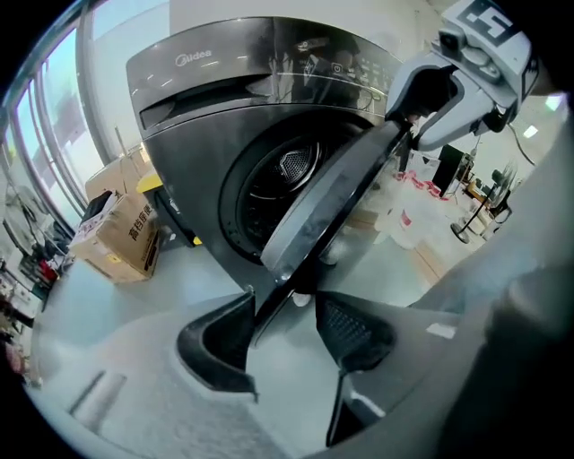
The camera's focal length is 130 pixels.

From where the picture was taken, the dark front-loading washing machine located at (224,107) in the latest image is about 5.6 in away.
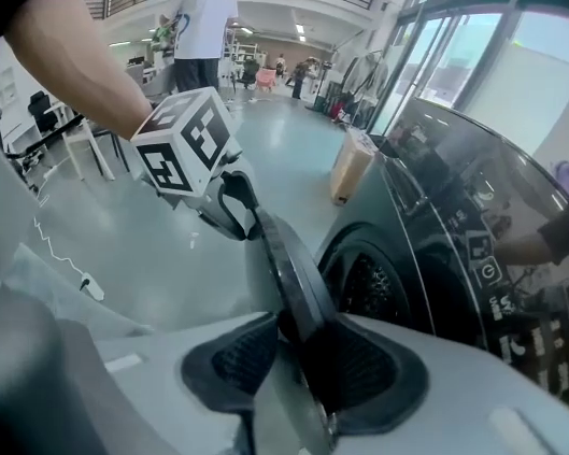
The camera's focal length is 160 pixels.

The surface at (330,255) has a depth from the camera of 17.6 in.
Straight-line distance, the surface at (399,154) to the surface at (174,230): 45.3 in.
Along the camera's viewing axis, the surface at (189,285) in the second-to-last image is 27.0 in out.
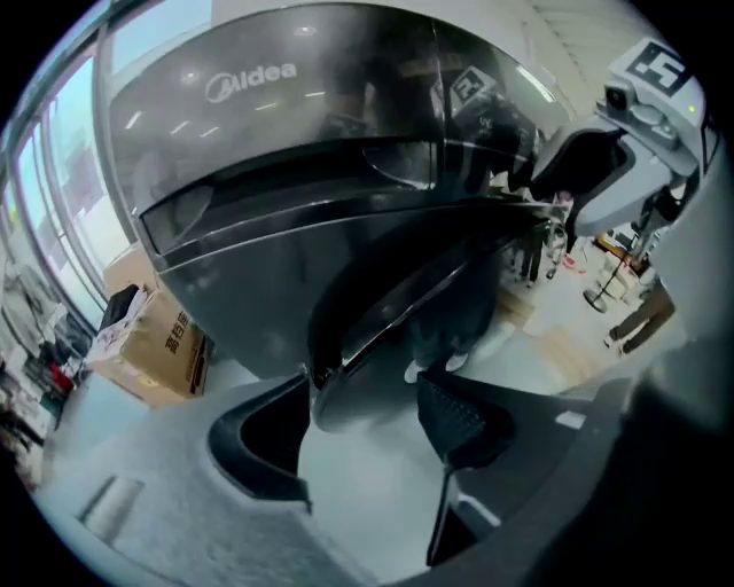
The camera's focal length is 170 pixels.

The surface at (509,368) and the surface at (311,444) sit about 37.2 in from each other.
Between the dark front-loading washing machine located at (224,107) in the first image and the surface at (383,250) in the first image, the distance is 42.4 in.
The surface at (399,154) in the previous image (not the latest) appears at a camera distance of 8.9 in.
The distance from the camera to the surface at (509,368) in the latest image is 25.8 in.
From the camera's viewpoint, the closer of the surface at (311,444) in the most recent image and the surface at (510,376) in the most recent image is the surface at (311,444) in the most recent image.
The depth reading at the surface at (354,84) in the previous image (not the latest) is 85.9 in.
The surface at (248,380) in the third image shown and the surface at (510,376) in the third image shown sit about 50.2 in from each other.
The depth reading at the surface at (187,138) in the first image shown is 6.1 in.
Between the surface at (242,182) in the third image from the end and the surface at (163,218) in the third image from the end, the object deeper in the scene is the surface at (163,218) in the third image from the end.
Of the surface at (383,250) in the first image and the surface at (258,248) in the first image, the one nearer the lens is the surface at (258,248) in the first image.
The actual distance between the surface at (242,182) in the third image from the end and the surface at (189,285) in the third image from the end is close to 31.8 in.
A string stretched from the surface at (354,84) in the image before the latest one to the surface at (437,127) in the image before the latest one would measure 130.7 in.
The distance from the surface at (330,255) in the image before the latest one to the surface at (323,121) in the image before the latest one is 135.1 in.
